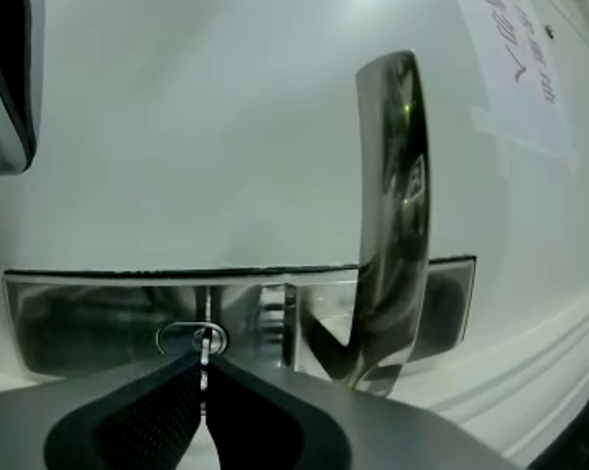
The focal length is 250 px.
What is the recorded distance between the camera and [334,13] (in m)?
0.14

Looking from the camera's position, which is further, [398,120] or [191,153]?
[191,153]

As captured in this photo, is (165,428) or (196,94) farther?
(196,94)

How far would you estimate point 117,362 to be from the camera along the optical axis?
0.11m

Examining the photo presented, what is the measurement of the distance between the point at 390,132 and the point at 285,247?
0.08 meters

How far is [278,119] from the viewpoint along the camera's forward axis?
13.9cm

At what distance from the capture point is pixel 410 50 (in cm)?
16.5

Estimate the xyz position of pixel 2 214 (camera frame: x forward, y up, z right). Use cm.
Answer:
(8.5, 1.4, -17.7)

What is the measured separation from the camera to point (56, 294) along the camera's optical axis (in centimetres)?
9.6

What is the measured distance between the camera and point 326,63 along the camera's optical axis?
14.5 centimetres

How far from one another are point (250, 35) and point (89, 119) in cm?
11.2

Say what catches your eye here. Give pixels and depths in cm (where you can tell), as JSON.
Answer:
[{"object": "lever handle", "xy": [392, 212], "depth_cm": 8.8}, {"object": "paper notice", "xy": [515, 46]}, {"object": "small metal key", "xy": [206, 349]}]

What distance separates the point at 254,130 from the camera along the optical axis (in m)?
0.14

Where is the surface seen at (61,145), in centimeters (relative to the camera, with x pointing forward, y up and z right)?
(9.8, 5.5, -13.1)

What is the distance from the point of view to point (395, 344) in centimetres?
8.4

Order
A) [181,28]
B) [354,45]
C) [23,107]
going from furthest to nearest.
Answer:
1. [354,45]
2. [181,28]
3. [23,107]

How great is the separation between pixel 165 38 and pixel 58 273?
16.1 centimetres

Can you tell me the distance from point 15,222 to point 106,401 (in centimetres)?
13.9
